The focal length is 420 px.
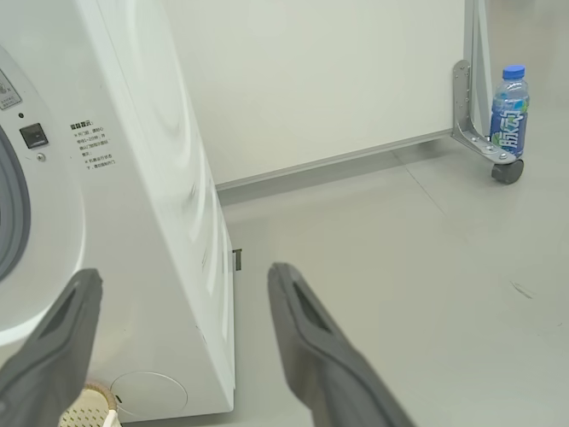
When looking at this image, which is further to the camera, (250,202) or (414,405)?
(250,202)

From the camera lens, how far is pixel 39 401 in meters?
0.067

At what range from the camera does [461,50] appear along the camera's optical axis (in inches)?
39.87

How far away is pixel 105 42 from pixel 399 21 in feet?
2.502

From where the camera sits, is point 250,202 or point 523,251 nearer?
point 523,251

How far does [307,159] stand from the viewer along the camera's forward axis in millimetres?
1074

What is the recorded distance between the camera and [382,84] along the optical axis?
1.013 meters

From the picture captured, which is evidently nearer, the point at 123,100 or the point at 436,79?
the point at 123,100

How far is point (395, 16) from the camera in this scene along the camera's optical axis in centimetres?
94.7

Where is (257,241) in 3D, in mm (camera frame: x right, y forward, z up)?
(-62, 962, -62)

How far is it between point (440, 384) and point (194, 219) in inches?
15.39

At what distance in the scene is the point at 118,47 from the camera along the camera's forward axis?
37.3 cm

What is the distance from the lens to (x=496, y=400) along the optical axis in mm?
581

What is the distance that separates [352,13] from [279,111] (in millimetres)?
242

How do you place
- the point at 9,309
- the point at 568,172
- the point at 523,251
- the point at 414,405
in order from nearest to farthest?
the point at 9,309
the point at 414,405
the point at 523,251
the point at 568,172

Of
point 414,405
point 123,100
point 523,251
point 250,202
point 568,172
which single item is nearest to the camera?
point 123,100

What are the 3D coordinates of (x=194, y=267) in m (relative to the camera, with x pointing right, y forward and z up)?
(-0.110, 0.516, -0.067)

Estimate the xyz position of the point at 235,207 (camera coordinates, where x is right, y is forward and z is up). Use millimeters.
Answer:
(-128, 1116, 17)

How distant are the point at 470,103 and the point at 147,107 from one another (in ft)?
2.800

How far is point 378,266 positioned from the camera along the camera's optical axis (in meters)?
0.830

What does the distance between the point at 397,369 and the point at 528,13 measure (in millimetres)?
1924

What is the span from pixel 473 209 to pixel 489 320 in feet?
0.987

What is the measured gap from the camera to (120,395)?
0.537m
